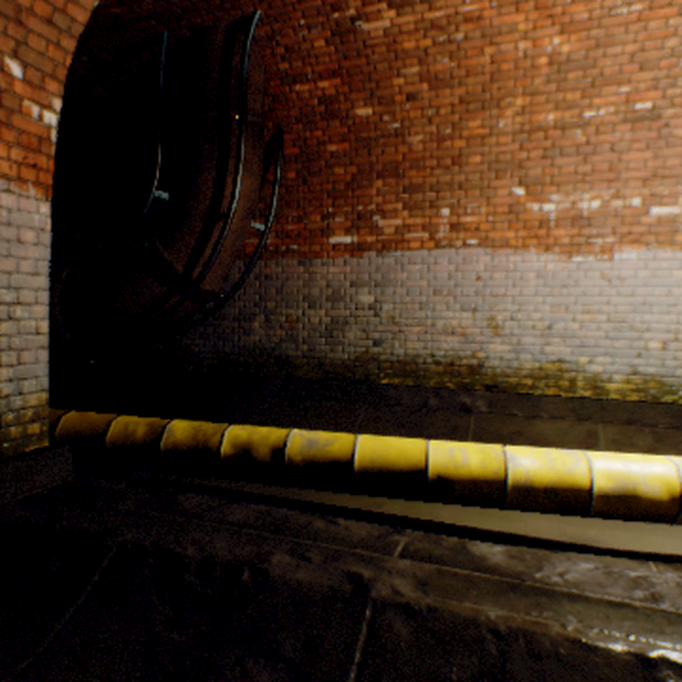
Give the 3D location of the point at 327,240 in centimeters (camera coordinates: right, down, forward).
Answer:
(-23, -127, 785)

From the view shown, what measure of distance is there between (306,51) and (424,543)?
5.70 m

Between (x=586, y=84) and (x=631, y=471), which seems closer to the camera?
(x=631, y=471)

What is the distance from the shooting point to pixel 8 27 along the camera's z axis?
314cm

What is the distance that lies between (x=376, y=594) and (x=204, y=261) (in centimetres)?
521

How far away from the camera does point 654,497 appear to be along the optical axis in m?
4.02

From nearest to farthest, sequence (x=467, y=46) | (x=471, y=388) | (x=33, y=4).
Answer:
(x=33, y=4) < (x=467, y=46) < (x=471, y=388)

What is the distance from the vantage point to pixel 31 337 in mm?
3494

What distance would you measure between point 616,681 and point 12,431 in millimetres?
3189

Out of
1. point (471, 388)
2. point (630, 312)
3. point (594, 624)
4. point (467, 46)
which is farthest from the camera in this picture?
point (471, 388)

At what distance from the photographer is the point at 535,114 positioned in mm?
6905

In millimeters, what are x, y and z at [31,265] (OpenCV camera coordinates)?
(-1913, -466, 3473)

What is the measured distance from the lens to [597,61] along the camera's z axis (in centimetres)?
651

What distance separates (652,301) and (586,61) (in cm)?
252

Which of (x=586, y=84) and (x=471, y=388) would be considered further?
(x=471, y=388)

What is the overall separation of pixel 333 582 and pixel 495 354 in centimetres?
523

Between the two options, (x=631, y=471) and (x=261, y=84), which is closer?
(x=631, y=471)

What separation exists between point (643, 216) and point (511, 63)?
6.86 feet

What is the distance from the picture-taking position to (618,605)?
2590mm

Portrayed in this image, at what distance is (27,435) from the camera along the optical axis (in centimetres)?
349

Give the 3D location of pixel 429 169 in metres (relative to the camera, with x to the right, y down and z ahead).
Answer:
(0.96, -1.98, 7.38)

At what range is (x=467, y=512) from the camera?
16.8ft

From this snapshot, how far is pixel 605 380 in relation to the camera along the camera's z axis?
7.13 meters
